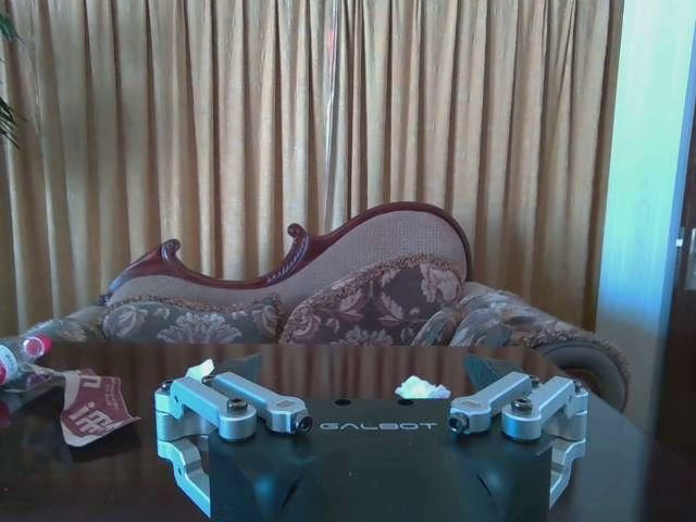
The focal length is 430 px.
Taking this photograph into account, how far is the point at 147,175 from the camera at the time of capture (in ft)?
7.910

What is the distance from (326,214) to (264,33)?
105.1 centimetres

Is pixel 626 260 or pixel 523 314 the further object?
pixel 626 260

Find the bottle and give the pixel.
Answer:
(16, 361)

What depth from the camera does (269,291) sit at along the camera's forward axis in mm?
1917

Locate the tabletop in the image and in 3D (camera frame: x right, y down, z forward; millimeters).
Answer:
[631, 435], at (336, 202, 493)

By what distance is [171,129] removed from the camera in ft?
7.789

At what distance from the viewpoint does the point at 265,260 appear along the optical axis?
2.500 metres

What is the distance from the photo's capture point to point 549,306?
8.544 ft

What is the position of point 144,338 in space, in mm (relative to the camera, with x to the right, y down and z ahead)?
(-766, 290, 1625)

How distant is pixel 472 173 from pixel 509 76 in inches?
23.08

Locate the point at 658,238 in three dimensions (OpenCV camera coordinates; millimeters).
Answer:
(1316, -103, 1766)

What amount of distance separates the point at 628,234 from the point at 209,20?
7.867 ft

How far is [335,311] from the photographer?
1.687 m

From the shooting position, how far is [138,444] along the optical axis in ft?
1.501

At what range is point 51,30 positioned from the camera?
7.442 ft

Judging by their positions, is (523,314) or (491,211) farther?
(491,211)

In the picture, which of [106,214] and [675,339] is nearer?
[675,339]

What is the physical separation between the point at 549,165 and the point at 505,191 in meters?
0.307
